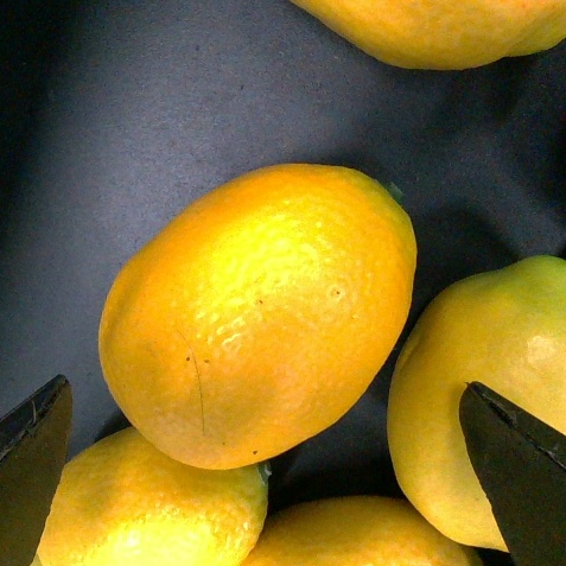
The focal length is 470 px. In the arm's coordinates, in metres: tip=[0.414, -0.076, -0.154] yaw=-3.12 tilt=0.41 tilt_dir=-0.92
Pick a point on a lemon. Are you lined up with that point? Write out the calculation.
Lemon: pixel (248, 325)
Where the gripper would land: (264, 396)
Gap right in the picture ≈ -0.004 m
Gap up in the picture ≈ 0.016 m
Picture right, in the arm's axes = (cos(yaw), sin(yaw)) = (cos(-3.12), sin(-3.12)) = (-1.000, -0.022)
Picture up, in the arm's axes = (-sin(yaw), cos(yaw)) = (0.022, -1.000)
Move = gap right × picture right + gap up × picture up = -0.004 × (-1.000, -0.022) + 0.016 × (0.022, -1.000) = (0.004, -0.016) m
Target = tip + move = (0.414, -0.076) + (0.004, -0.016) = (0.418, -0.092) m
Length of the move = √(0.004² + (-0.016)²) = 0.016 m
Lined up (within 0.02 m)? 0.016 < 0.02, so yes
